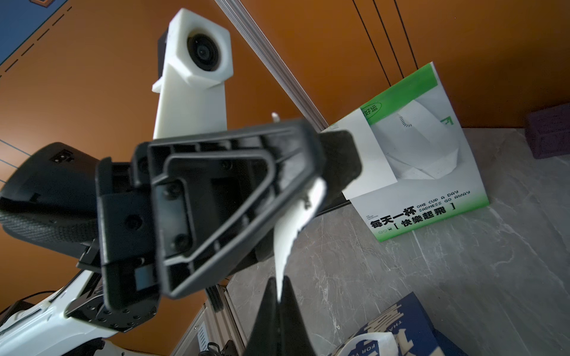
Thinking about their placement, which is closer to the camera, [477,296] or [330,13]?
[477,296]

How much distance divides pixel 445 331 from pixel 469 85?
42.7 cm

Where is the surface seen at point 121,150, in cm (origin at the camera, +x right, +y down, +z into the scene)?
(-43.1, -5.8, 54.6)

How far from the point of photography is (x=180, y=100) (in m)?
0.11

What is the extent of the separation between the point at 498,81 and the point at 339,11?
0.34 meters

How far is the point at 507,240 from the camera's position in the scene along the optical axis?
1.049 ft

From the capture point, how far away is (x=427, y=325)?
20.6 centimetres

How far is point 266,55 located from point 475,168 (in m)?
0.63

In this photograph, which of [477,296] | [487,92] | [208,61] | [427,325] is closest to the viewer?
[208,61]

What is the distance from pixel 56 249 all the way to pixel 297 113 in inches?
29.76

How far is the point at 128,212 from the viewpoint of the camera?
3.62 inches

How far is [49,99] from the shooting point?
46.3 cm

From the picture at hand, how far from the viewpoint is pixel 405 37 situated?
1.336ft

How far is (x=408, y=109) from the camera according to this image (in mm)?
288

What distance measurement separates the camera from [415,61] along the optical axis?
1.423 feet

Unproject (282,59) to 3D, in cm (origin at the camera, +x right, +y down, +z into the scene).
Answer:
(1.4, -37.0, 69.4)

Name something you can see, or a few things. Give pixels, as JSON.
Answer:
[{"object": "receipt", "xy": [296, 221]}]

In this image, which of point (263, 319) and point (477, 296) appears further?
point (477, 296)
